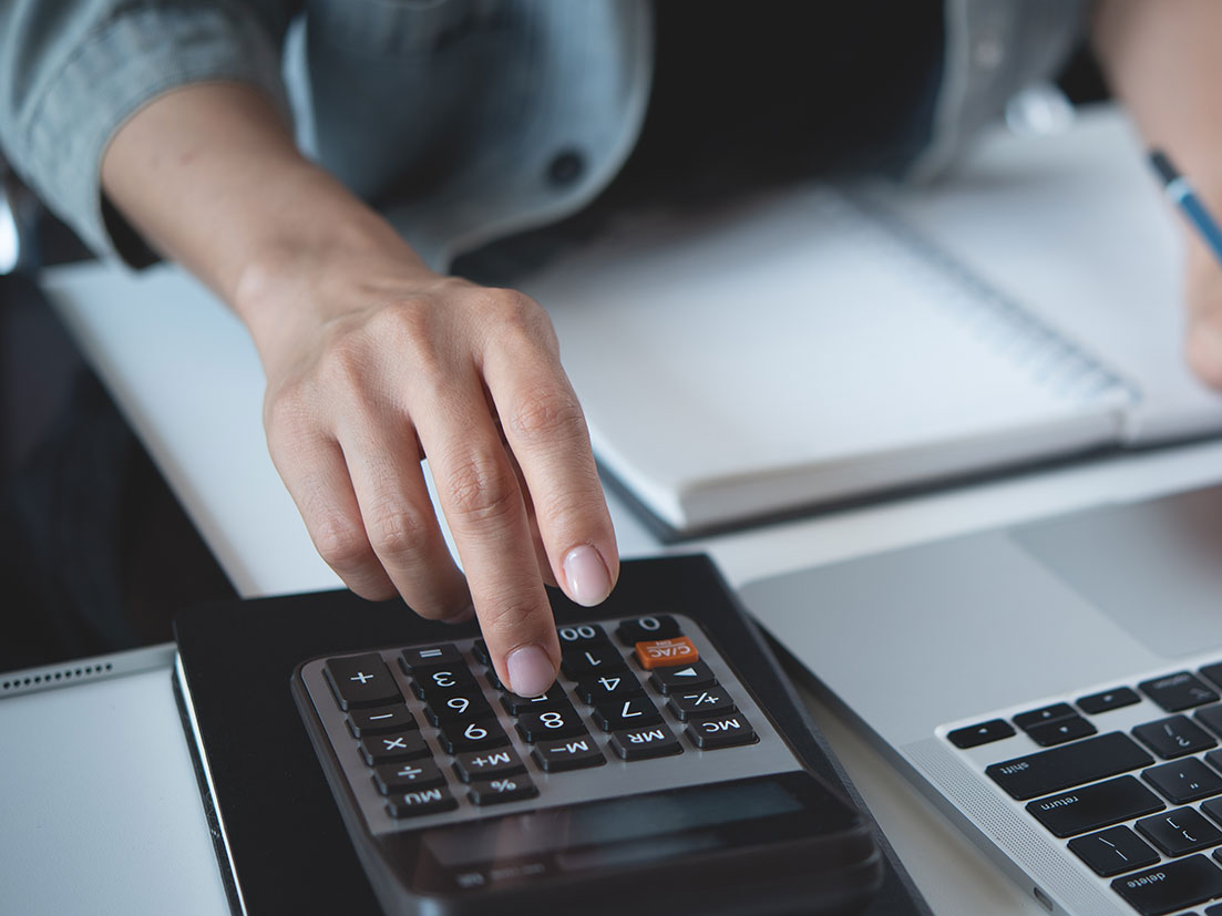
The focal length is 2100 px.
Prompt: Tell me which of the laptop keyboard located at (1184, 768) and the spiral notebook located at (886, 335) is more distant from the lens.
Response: The spiral notebook.

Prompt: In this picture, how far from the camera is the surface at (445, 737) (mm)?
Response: Around 495 millimetres.

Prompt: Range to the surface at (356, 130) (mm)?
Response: Around 749 millimetres.

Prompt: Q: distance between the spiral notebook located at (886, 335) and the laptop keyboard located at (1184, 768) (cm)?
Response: Around 24.2 centimetres.

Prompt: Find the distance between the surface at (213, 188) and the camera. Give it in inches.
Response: Around 24.5 inches.

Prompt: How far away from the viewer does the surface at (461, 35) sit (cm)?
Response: Around 75.1 centimetres.

